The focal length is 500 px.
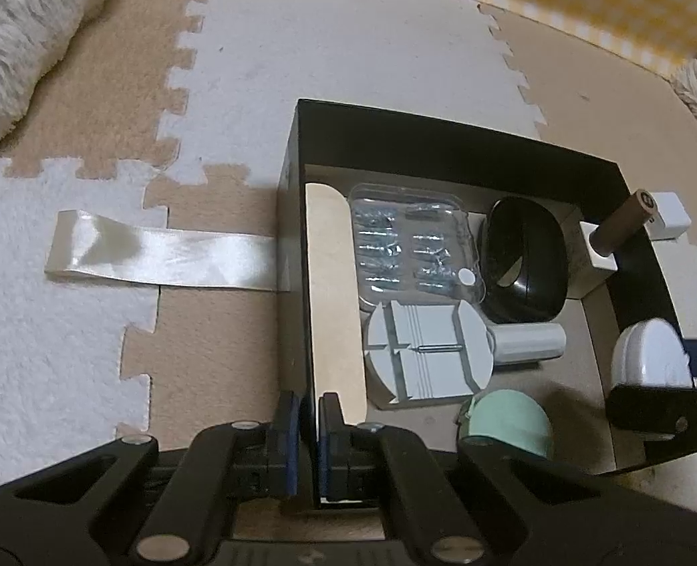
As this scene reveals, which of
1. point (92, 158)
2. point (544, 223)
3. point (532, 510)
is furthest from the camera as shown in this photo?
point (544, 223)

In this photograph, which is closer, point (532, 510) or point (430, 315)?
point (532, 510)

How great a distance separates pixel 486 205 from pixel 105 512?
0.904 ft

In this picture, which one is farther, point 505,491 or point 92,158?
point 92,158

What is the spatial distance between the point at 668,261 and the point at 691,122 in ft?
1.004

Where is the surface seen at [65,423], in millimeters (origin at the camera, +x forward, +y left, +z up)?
(186, 122, -62)

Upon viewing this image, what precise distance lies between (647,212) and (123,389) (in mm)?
272

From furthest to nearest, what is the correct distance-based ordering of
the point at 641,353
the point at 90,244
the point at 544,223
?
the point at 544,223, the point at 90,244, the point at 641,353

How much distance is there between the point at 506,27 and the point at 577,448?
0.419m

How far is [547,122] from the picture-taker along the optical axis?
38.8 cm

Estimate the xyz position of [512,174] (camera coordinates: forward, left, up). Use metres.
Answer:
(0.276, -0.096, 0.063)

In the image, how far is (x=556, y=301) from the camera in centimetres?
26.2

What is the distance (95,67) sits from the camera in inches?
11.36

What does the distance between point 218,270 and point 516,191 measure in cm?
18.1

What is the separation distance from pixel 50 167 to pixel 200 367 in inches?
5.84

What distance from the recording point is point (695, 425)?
0.454 feet

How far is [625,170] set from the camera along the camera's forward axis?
1.287ft

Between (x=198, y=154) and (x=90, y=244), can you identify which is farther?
(x=198, y=154)

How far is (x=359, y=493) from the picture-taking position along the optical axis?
9.9 cm

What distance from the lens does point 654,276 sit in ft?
0.786

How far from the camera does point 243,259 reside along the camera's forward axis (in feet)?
0.817

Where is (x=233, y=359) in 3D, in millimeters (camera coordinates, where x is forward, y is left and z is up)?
(224, 53, -35)

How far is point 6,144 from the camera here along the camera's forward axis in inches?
9.51
